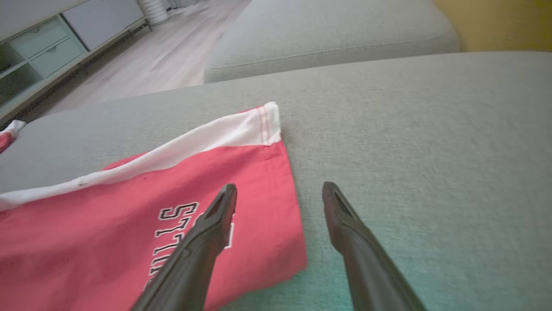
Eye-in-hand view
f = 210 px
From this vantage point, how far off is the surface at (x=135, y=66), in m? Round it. Depth: 1.76 m.
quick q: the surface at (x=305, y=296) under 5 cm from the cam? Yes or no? no
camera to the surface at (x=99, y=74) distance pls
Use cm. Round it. I'd say 185 cm.
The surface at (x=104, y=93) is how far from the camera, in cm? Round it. I'd say 153 cm.
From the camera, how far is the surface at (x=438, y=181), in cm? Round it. Its depth is about 15 cm.
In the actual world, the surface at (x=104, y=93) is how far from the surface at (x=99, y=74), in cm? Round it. About 55 cm.
